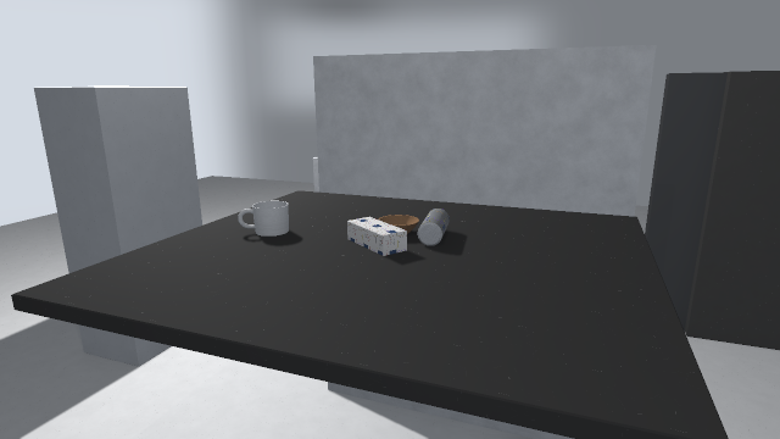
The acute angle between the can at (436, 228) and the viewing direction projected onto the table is 14 degrees.
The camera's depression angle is 15 degrees.
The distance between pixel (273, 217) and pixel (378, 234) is 27.5 cm.
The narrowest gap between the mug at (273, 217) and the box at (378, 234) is 15.6 cm.
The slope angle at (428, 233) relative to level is 90 degrees.
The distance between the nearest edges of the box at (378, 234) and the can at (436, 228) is 4.1 cm.
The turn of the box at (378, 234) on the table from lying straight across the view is 55 degrees.
